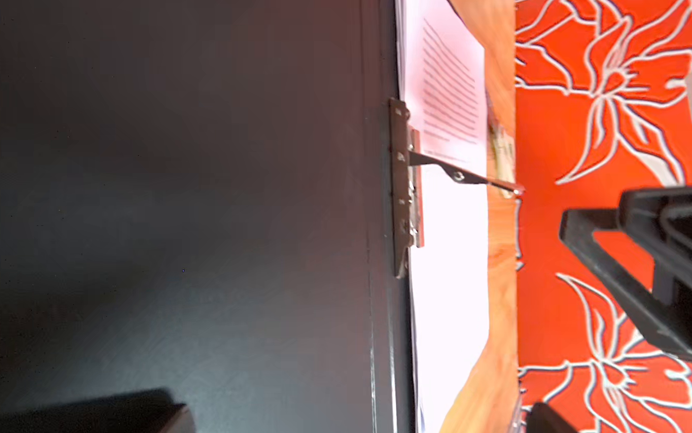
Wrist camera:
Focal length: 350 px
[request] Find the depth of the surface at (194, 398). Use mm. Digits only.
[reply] 97
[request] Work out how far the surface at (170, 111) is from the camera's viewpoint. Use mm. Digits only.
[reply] 92
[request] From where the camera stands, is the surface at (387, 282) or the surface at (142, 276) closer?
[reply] surface at (142, 276)
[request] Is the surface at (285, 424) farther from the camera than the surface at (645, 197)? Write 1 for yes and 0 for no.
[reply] 0
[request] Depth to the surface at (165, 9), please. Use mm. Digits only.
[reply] 91
